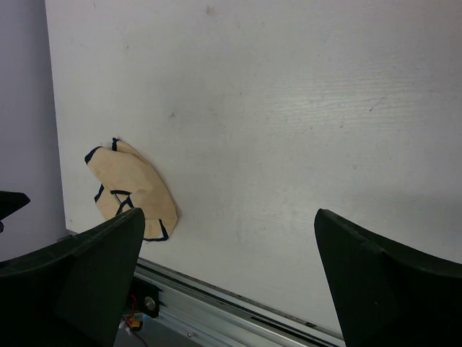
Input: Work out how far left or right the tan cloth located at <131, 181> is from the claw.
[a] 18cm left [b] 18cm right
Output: a
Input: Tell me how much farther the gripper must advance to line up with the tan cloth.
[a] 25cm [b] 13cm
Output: a
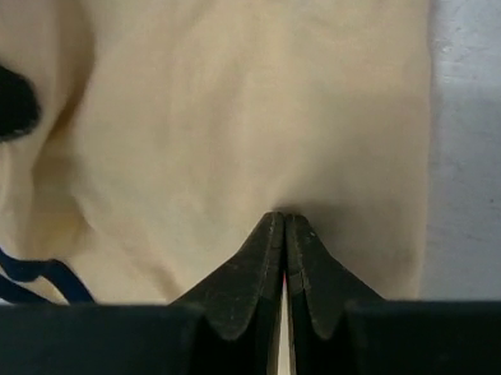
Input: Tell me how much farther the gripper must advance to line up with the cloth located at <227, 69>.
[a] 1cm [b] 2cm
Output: b
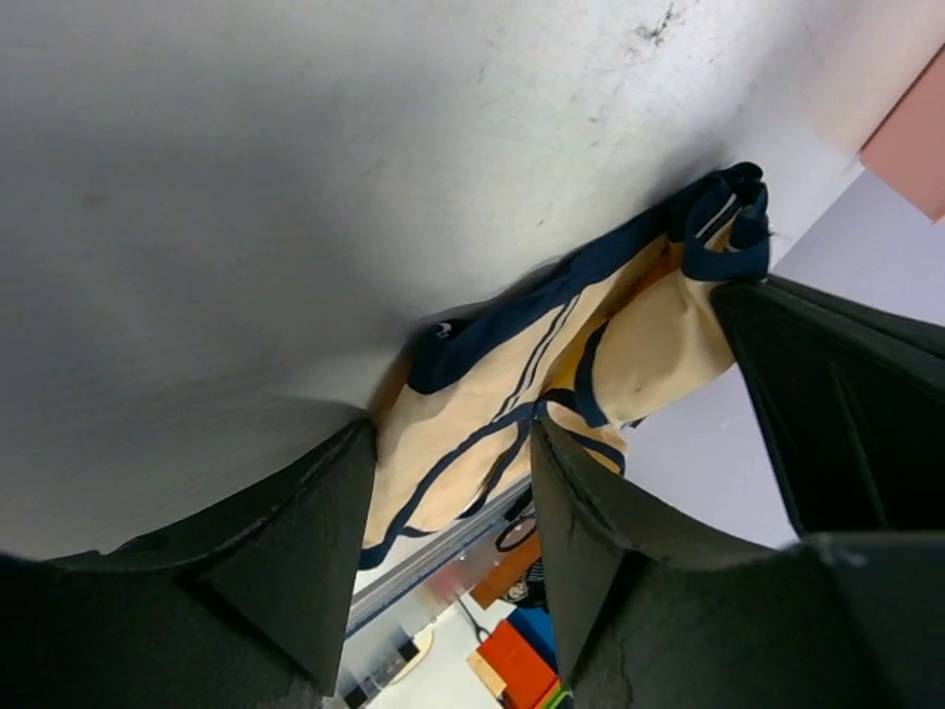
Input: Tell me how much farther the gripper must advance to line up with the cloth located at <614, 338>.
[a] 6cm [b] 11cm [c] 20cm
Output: a
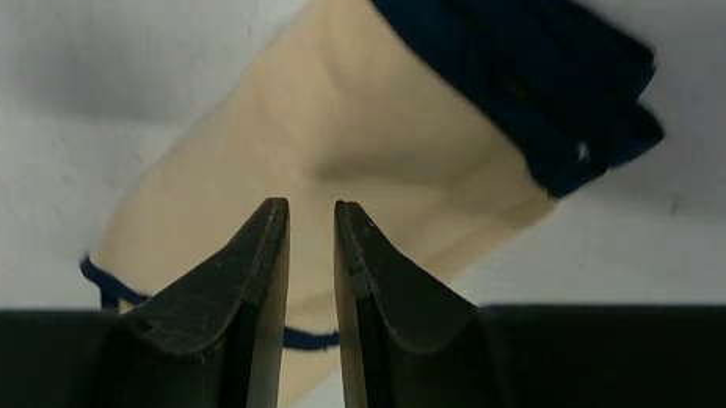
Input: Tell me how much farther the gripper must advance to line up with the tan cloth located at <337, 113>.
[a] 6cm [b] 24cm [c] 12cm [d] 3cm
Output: d
